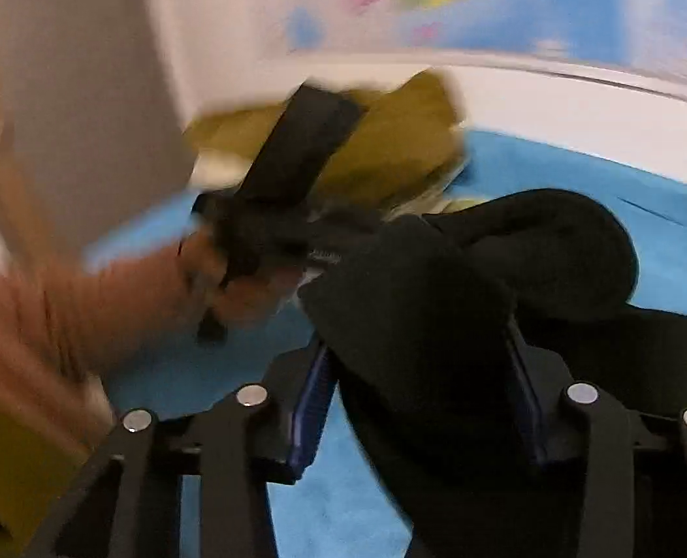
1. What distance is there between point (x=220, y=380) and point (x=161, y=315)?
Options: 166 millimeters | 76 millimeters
76 millimeters
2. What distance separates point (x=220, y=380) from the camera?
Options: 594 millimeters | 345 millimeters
345 millimeters
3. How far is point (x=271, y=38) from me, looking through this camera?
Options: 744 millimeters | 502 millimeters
744 millimeters
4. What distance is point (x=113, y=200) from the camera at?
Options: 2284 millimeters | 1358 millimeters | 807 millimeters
1358 millimeters
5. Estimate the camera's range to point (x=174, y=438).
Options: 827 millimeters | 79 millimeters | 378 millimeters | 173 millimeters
79 millimeters
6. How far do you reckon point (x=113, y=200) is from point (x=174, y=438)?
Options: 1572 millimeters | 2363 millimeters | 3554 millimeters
1572 millimeters
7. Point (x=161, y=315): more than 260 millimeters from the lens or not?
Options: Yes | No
Yes
